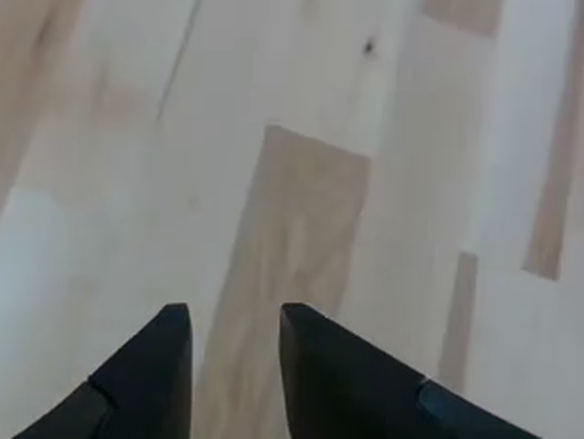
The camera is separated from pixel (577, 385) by 27 cm.
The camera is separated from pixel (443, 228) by 26 cm.
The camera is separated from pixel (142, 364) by 8 cm.
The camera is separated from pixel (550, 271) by 27 cm.
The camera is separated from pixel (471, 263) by 26 cm.
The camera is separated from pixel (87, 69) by 23 cm.
